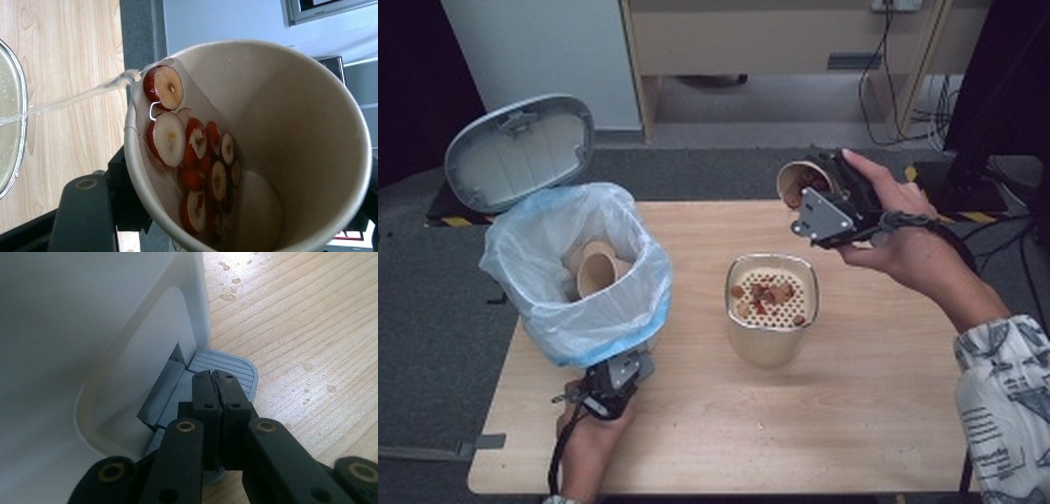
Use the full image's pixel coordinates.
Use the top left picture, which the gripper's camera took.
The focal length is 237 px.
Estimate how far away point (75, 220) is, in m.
0.054
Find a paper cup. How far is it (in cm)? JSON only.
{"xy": [255, 149], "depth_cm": 13.7}
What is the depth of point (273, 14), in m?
1.380
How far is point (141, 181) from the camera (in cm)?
6.3
